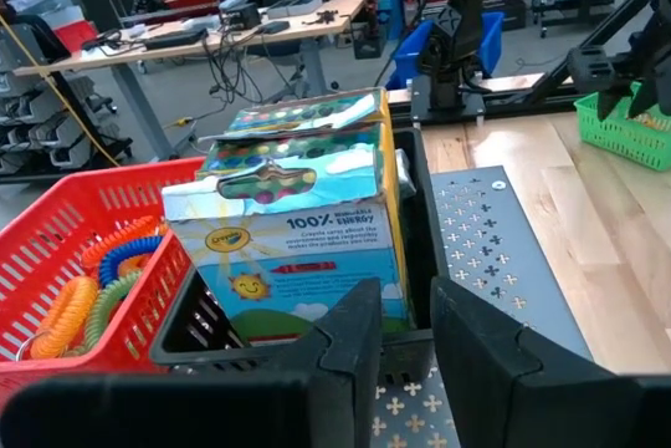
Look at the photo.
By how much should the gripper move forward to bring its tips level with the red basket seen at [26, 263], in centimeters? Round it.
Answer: 11 cm.
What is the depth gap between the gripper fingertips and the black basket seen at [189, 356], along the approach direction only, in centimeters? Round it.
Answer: 2 cm.
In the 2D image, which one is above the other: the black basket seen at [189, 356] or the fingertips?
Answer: The fingertips.
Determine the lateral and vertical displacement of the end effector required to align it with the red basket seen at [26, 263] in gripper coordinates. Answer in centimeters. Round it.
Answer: 21 cm left, then 4 cm down.
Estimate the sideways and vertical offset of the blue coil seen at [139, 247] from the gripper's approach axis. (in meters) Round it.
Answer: 0.15 m left, then 0.04 m down.
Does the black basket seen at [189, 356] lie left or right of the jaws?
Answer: Left.
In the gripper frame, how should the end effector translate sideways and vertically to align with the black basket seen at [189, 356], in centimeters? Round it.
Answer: 8 cm left, then 4 cm down.
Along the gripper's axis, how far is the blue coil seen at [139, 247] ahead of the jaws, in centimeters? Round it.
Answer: 12 cm.
